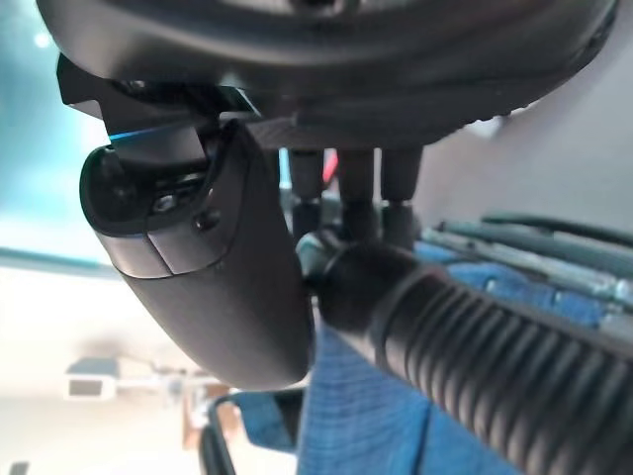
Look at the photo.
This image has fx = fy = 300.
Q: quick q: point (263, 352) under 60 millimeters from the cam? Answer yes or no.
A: No.
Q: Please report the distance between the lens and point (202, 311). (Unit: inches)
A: 2.8 inches.
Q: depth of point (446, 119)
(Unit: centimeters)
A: 6.6 centimeters.
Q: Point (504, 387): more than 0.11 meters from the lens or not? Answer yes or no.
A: No.
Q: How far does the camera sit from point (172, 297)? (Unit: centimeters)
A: 6.8 centimeters.
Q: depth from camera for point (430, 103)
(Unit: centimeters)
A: 6.1 centimeters.
